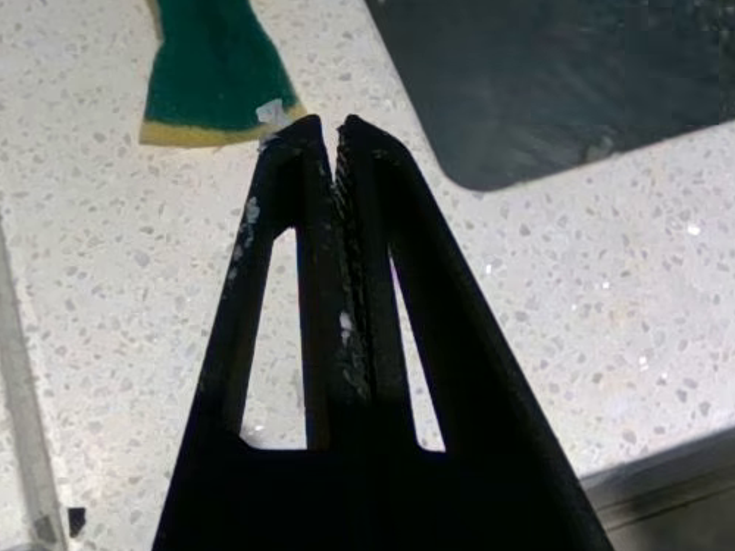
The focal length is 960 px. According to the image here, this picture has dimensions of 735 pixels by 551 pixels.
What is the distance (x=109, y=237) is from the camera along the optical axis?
33.8 cm

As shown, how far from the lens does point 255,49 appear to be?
34.8 cm

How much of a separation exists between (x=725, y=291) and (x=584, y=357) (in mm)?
55

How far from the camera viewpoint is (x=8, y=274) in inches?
12.83

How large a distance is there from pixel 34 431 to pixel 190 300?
6.8 centimetres

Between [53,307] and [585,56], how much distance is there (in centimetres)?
41.8

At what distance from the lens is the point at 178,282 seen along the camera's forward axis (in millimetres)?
332

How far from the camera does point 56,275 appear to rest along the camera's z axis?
331 mm

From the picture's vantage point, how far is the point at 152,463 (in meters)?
0.306

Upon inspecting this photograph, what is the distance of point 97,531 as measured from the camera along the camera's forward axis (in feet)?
0.971

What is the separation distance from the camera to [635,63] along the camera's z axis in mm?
628

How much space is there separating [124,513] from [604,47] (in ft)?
1.507

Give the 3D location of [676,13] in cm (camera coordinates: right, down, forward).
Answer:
(20.2, -17.4, 64.7)

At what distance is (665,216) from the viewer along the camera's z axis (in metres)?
0.350

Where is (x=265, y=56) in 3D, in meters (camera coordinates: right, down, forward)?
(-0.038, -0.081, 0.348)

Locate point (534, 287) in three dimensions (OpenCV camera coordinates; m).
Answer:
(0.055, 0.003, 0.335)

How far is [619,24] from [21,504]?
1.687 feet
